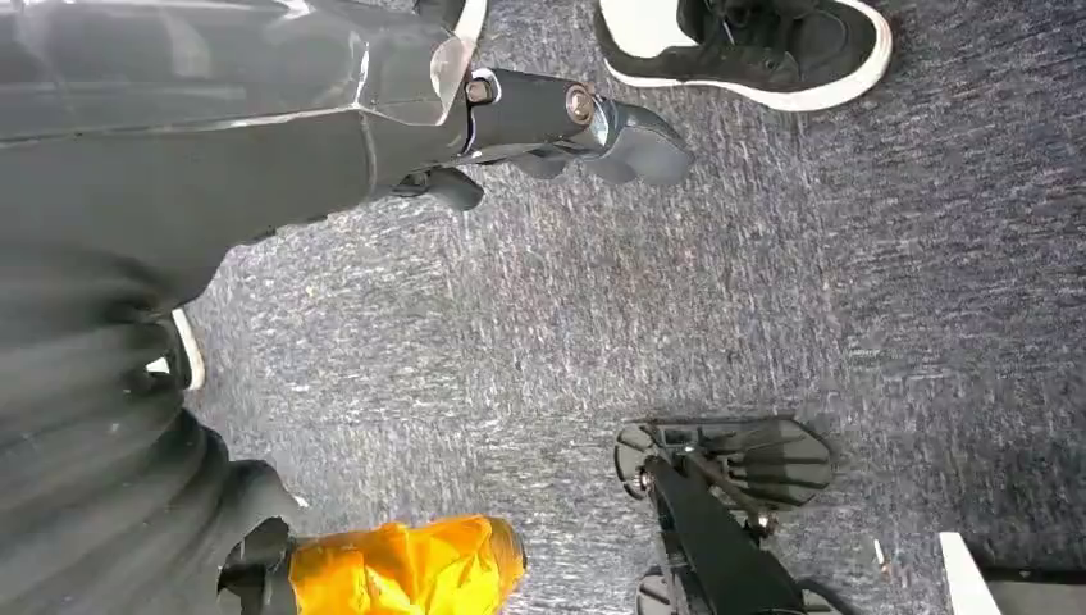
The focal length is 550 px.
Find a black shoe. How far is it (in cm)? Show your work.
Position in the image: (793, 51)
Edge pixels: (605, 55), (889, 55)
Size in the image = 889 - 605 = 284 px
Real size ≈ 26.1 cm
Distance from the camera = focal length * real size / size in the image = 550 * 26.1 / 284 = 50.5 cm
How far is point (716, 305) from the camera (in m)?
0.600
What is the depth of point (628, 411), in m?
0.664
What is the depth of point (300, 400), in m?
0.964
